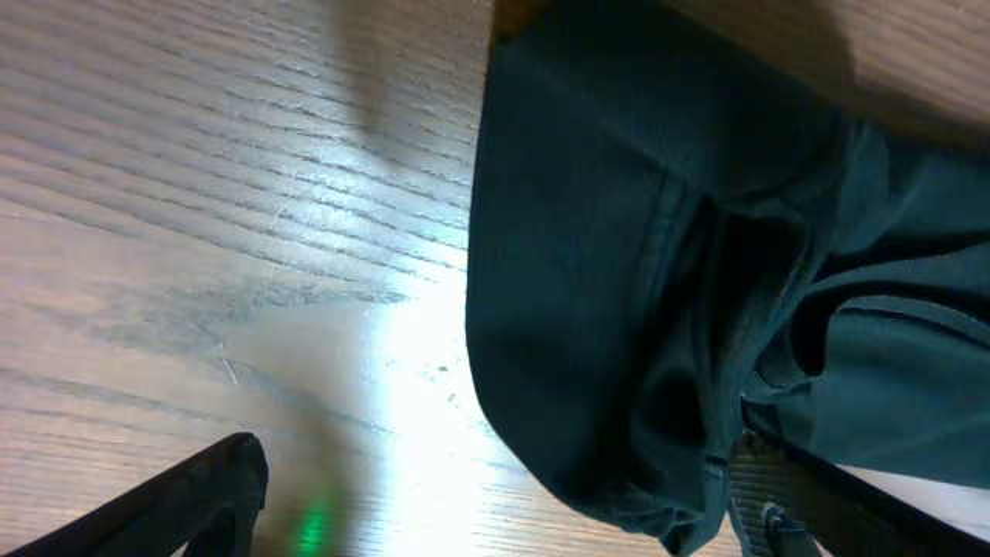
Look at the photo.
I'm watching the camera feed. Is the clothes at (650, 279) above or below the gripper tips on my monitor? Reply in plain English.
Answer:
The clothes at (650, 279) appears above the gripper tips in the picture.
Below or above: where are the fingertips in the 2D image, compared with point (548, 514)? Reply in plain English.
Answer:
In the 2D image, the fingertips are above point (548, 514).
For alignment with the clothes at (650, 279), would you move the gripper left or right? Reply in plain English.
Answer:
That's right.
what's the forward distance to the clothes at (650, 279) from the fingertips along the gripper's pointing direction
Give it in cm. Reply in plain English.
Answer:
About 8.6 cm, forward only.
